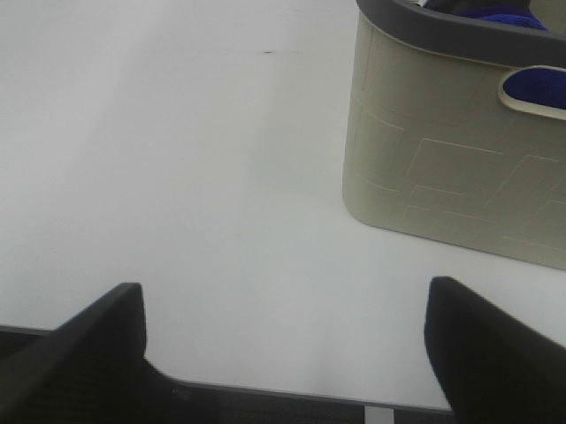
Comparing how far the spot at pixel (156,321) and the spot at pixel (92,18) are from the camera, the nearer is the spot at pixel (156,321).
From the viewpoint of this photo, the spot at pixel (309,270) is 35.0 centimeters away.
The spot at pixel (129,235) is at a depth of 36.5 centimeters.
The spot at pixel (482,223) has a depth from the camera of 32.5 centimeters.
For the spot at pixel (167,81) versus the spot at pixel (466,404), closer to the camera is the spot at pixel (466,404).
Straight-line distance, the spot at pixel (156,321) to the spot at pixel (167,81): 25.6 centimeters.
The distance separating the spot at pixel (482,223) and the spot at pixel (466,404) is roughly 24.9 centimeters.
